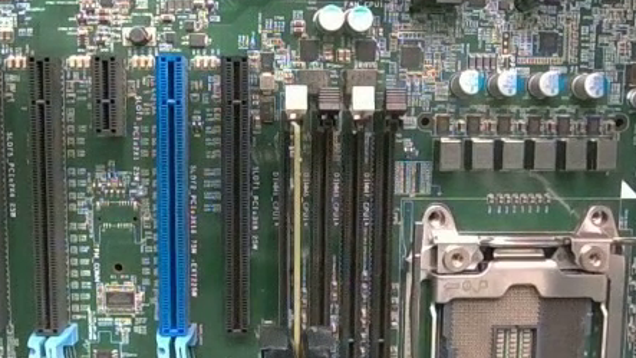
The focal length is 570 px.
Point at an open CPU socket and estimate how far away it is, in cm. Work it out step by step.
Pixel: (516, 340)
Opposite edges: (413, 319), (619, 326)
Size in the image = √((619 - 413)² + (326 - 319)²) = 206 px
Actual size ≈ 7.1 cm
Distance from the camera = focal length · actual size / size in the image = 570 · 7.1 / 206 = 19.6 cm
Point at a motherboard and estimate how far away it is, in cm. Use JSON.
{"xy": [118, 3], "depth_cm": 18.2}
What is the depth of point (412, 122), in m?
0.19
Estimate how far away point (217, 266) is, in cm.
18.9
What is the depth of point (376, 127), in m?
0.18
